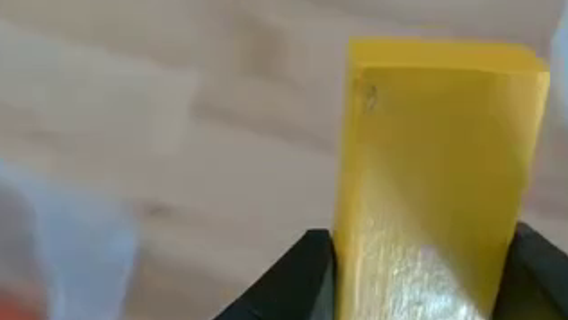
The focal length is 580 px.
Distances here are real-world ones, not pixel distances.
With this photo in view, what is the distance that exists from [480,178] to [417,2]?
0.21m

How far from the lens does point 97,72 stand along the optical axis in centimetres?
32.9

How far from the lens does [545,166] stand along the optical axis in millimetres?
248

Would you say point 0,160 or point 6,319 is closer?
point 6,319

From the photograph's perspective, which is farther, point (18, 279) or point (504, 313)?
point (18, 279)

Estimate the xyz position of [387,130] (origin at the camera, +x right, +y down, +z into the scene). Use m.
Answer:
(0.015, -0.004, 0.083)

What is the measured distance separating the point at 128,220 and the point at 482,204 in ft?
0.83

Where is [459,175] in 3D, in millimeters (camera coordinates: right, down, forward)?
(26, 2, 85)

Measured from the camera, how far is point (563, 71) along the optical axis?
24.9 centimetres

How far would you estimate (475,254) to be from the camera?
8.9 cm

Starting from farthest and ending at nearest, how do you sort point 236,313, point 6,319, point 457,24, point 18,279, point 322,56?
1. point 18,279
2. point 6,319
3. point 322,56
4. point 457,24
5. point 236,313

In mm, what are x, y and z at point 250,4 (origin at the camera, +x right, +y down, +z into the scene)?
(-16, -80, 304)

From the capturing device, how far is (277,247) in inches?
11.21

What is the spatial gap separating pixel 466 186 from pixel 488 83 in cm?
1.6

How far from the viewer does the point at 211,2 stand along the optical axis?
0.31 meters

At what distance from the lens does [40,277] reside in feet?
1.07

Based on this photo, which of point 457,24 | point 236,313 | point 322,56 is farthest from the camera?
point 322,56

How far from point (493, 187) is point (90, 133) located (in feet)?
0.91

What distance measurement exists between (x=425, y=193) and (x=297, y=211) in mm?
198

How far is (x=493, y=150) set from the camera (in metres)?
0.08

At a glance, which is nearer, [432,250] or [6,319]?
[432,250]

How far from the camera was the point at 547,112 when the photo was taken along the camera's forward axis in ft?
0.82
